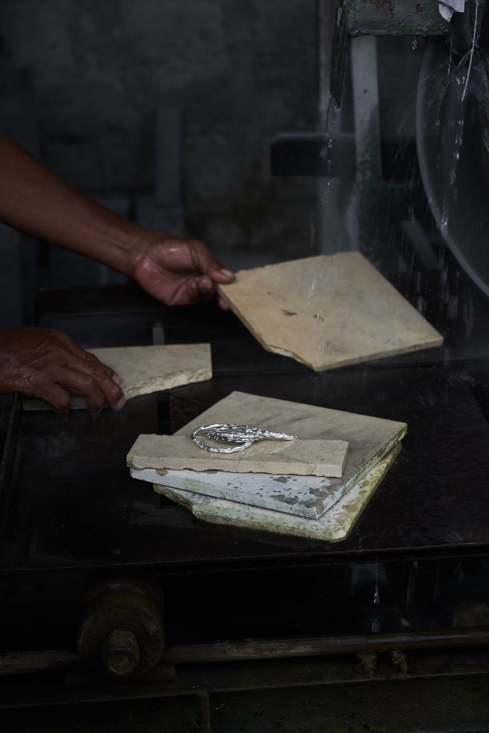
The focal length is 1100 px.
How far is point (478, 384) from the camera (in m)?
1.120
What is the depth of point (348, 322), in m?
1.251
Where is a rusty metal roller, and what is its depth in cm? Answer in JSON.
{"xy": [121, 625], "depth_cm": 82.7}
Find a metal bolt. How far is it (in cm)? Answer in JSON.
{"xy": [120, 651], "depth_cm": 82.5}
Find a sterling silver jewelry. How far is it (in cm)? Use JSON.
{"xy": [236, 437], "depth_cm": 93.7}
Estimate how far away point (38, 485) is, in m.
0.949
